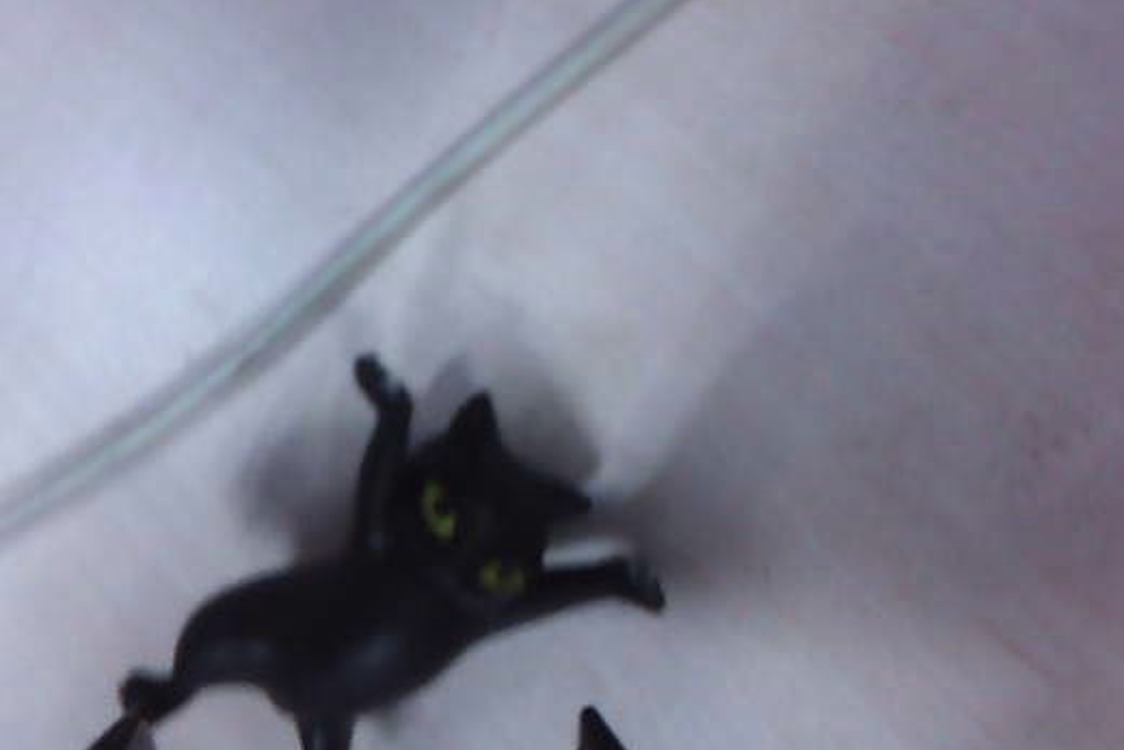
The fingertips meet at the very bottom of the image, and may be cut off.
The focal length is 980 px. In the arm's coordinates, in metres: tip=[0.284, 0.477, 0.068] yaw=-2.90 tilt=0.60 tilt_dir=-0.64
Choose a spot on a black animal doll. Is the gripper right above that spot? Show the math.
Black animal doll: at (437, 569)
Going straight down, the gripper lands at: (423, 673)
Error right in the image: about 0.001 m
Error up in the image: about 0.012 m
Image right, in the arm's axes = (cos(yaw), sin(yaw)) = (cos(-2.90), sin(-2.90)) = (-0.971, -0.239)
Image up, in the arm's axes = (-sin(yaw), cos(yaw)) = (0.239, -0.971)
Move = error right * image right + error up * image up = 0.001 * (-0.971, -0.239) + 0.012 * (0.239, -0.971) = (0.002, -0.012) m
Target = tip + move = (0.284, 0.477) + (0.002, -0.012) = (0.286, 0.465) m
Distance to move = sqrt(0.002^2 + (-0.012)^2) = 0.012 m
Lined up (within 0.02 m)? 0.012 < 0.02, so yes
